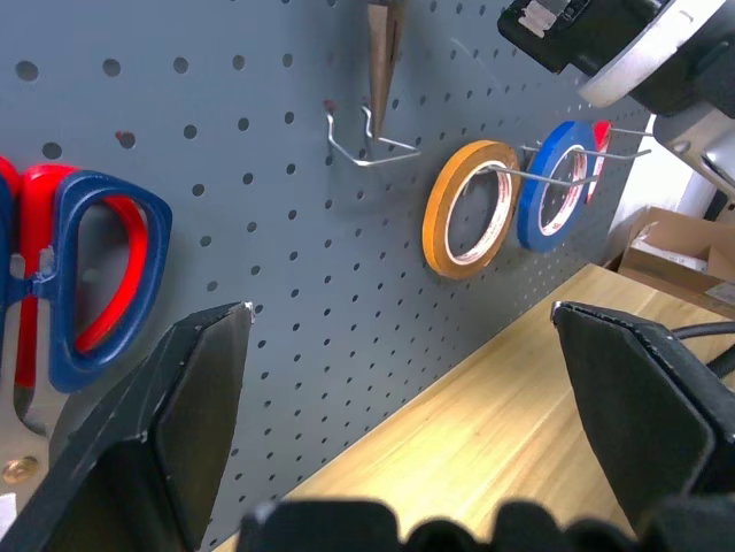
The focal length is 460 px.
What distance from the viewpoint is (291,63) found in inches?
7.83

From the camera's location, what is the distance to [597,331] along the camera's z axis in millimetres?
90

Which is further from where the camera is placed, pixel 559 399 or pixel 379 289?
pixel 559 399

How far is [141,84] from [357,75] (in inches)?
4.10

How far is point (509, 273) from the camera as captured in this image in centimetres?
45.3

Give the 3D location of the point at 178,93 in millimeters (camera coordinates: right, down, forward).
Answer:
(-72, -70, 170)

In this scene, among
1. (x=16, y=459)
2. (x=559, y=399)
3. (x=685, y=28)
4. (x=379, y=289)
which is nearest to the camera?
(x=685, y=28)

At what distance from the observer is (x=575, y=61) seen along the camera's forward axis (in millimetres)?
154

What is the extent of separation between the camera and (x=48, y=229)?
14.0cm

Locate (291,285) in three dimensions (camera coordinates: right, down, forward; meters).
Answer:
(-0.043, 0.004, 0.254)

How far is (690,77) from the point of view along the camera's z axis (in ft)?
0.46

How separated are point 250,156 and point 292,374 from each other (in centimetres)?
14.5

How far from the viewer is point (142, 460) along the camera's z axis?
61 mm

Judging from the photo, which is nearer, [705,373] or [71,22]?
[705,373]

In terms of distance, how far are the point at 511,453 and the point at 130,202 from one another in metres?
0.34

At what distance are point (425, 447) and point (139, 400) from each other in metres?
0.34

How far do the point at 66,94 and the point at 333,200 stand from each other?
0.431 feet

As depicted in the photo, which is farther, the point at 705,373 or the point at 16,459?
the point at 16,459

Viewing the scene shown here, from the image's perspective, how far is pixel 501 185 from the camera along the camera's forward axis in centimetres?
34.8

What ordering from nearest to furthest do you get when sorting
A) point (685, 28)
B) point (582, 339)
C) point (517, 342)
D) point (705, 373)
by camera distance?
point (705, 373), point (582, 339), point (685, 28), point (517, 342)

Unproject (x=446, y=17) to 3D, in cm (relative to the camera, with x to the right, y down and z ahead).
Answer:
(4.4, -14.5, 24.9)

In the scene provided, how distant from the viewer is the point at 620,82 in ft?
0.47

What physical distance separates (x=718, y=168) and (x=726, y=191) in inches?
0.49
